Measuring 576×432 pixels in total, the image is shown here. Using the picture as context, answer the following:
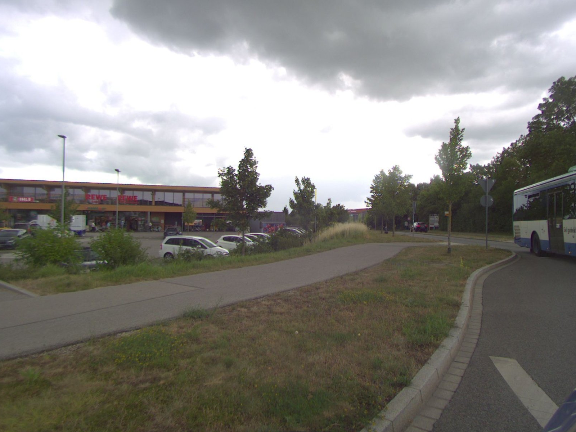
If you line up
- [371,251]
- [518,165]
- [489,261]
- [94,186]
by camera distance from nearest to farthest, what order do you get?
1. [489,261]
2. [371,251]
3. [518,165]
4. [94,186]

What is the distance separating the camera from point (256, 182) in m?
18.9

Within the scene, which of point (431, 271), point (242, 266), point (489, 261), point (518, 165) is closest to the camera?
point (431, 271)

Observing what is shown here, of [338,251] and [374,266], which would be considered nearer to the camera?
[374,266]

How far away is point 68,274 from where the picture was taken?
29.0 feet

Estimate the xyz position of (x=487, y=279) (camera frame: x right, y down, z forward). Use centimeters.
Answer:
(478, 147, 843)

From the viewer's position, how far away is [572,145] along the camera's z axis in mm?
29144

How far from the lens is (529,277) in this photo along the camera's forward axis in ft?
28.4

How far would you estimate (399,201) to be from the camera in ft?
103

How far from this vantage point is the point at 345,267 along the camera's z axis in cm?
984

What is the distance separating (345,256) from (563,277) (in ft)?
20.9

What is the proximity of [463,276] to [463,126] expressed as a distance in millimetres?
8098

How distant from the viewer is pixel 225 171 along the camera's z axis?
18.1m

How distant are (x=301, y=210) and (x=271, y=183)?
545 inches

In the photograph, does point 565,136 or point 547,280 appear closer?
point 547,280

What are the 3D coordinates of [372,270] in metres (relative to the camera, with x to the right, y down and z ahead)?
(2.20, 1.36, 9.21)

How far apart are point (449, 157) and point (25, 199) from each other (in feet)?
203

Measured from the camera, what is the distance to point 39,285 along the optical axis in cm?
743

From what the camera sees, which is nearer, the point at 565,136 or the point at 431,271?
the point at 431,271

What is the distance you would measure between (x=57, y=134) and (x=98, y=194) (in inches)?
1339

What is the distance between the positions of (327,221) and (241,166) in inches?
1231

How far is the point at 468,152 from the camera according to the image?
13745 millimetres

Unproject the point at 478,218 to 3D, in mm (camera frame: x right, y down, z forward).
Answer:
(27316, 317, 50231)
